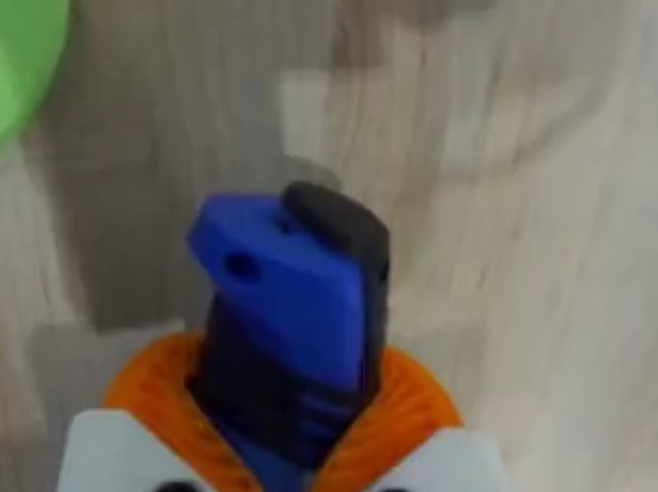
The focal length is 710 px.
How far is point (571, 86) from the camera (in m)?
0.20
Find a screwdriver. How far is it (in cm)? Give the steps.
Position in the image: (287, 317)
Opposite edges: (194, 377), (377, 377)
Apparent size = 377 - 194 = 183 px
Actual size ≈ 4.5 cm
Distance = focal length * actual size / apparent size = 710 * 4.5 / 183 = 17.5 cm
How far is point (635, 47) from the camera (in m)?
0.20
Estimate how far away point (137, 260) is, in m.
0.20
